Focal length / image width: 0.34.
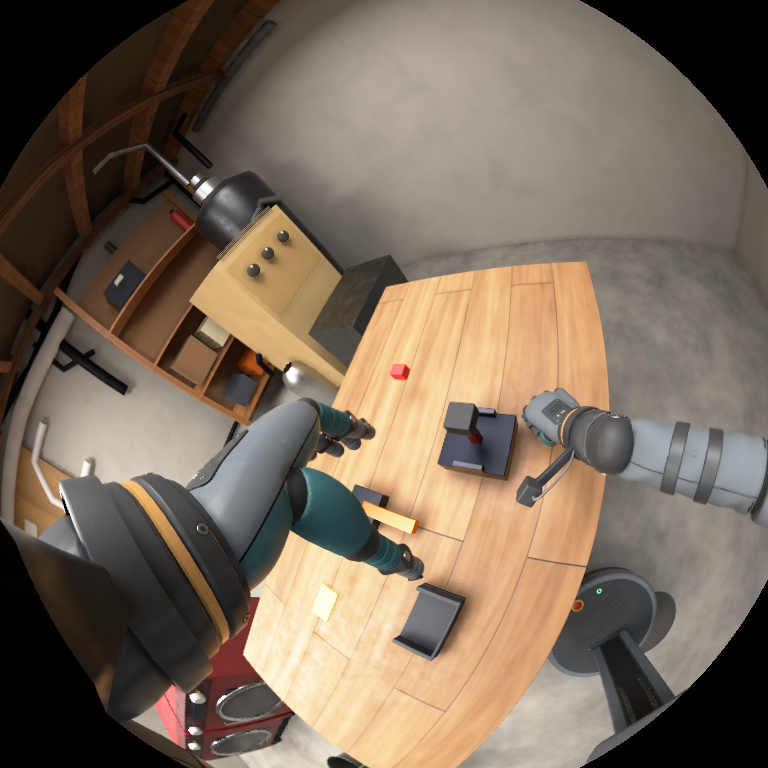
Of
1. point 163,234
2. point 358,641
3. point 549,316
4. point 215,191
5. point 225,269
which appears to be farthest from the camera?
point 163,234

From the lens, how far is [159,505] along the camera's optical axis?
4.4 centimetres

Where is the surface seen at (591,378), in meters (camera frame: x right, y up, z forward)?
(0.405, 0.011, 0.395)

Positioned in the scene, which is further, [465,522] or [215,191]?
[215,191]

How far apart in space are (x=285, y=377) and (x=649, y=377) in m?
2.245

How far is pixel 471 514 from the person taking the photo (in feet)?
1.343

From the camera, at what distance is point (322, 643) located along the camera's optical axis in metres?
0.377

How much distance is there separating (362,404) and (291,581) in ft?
1.739

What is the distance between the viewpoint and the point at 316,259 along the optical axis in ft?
4.933

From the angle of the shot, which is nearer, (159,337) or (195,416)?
(159,337)

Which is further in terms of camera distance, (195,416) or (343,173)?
(195,416)

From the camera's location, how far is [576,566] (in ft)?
0.850

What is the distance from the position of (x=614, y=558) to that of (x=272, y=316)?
6.711 ft

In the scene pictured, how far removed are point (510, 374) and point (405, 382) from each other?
0.260 meters

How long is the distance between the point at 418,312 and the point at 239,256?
103.0cm

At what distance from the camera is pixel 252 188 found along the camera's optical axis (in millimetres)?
1283

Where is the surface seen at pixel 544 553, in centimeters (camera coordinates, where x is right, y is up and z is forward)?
(26.2, -27.7, 30.3)

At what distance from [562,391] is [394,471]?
0.372m

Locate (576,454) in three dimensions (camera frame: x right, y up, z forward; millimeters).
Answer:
(217, -80, 230)

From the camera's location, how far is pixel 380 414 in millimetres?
644

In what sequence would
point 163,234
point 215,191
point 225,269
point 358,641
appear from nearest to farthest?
point 358,641 < point 225,269 < point 215,191 < point 163,234

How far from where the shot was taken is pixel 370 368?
750 millimetres

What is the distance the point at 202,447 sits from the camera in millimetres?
2502
